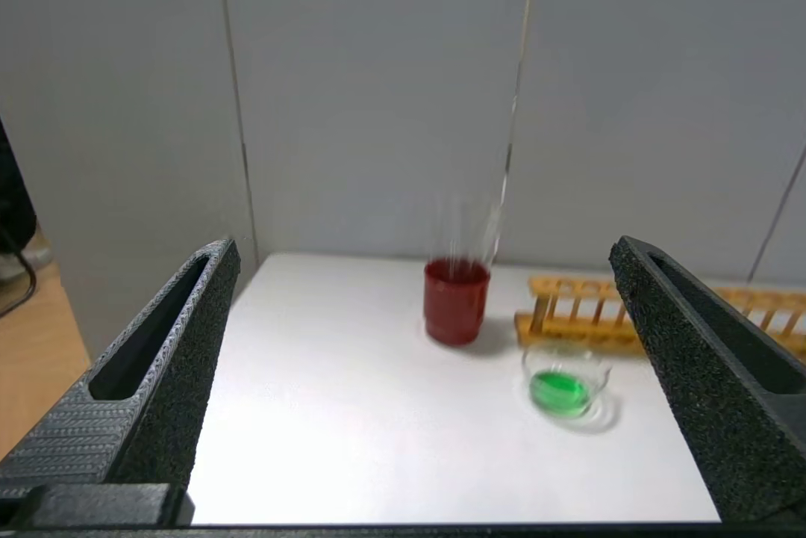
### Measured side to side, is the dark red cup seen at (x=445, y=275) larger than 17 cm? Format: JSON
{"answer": false}

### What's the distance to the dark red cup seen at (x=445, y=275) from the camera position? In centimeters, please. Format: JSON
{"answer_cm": 61.3}

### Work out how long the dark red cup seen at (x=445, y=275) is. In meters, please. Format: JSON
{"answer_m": 0.108}

